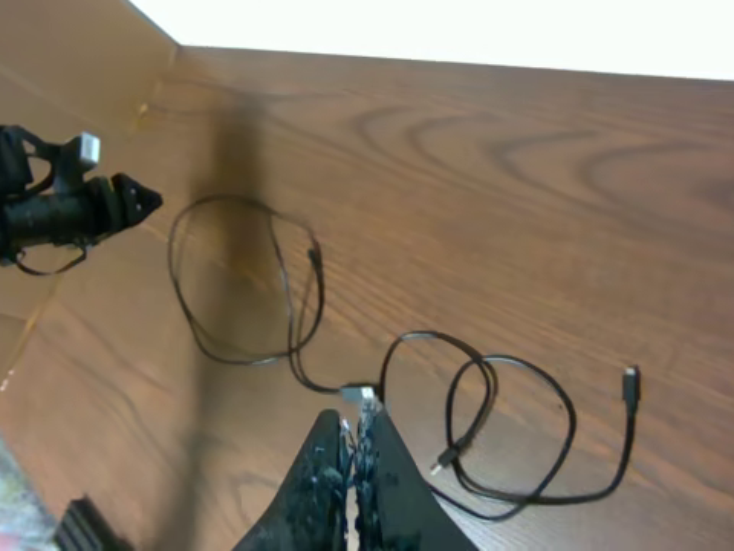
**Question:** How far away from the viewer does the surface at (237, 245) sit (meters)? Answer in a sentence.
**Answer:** The z-distance from the camera to the surface at (237, 245) is 0.696 m.

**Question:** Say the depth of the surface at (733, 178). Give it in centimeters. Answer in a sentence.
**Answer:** The surface at (733, 178) lies at roughly 42.9 cm from the camera.

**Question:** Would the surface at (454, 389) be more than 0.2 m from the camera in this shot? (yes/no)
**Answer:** Yes.

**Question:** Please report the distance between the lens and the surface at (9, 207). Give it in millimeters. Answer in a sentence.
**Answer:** From the lens, the surface at (9, 207) is about 481 mm away.

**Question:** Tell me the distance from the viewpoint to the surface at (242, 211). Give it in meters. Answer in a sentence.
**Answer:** Along the camera's viewing axis, the surface at (242, 211) is 0.711 m out.

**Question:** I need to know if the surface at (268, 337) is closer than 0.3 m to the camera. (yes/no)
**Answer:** No.

